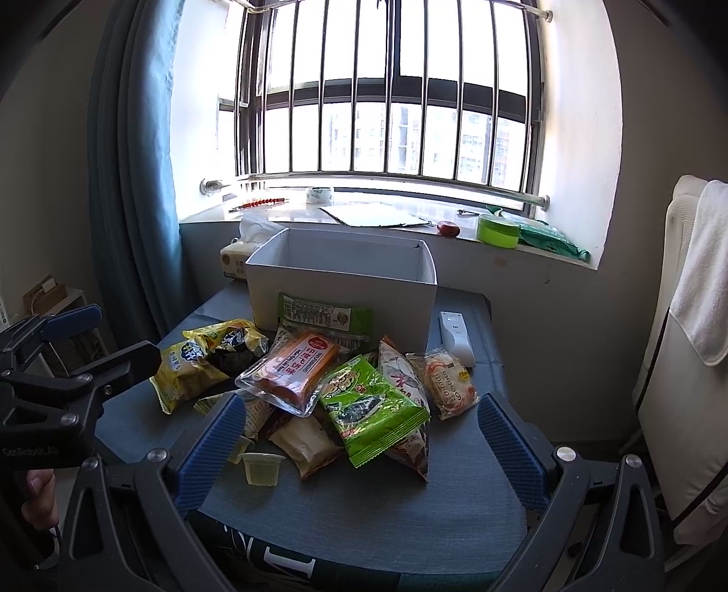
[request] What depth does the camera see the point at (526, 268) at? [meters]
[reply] Around 0.556m
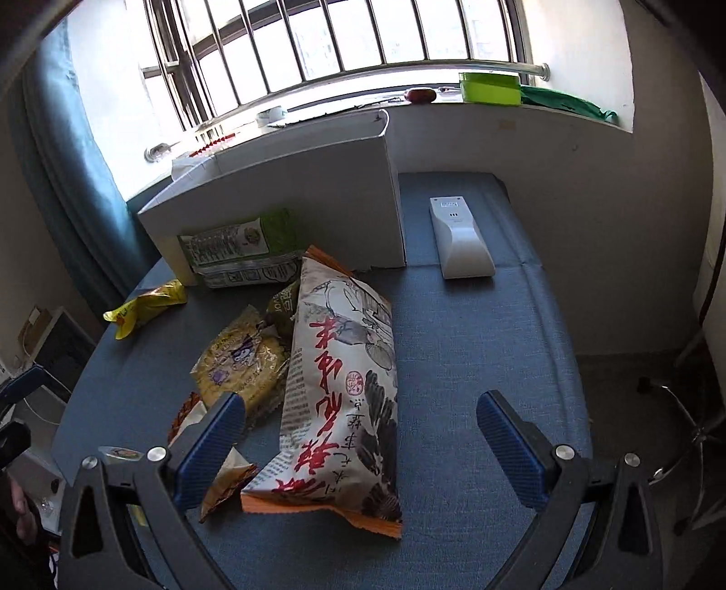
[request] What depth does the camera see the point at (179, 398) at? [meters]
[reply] Around 0.197m
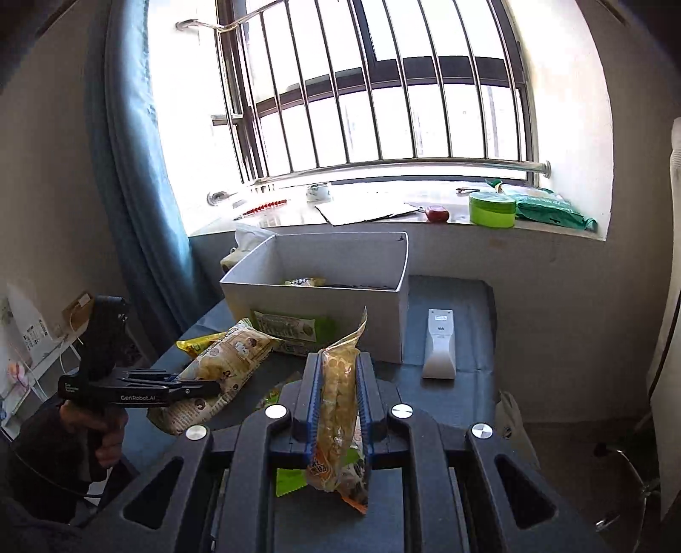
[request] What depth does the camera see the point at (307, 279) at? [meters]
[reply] Around 0.514m
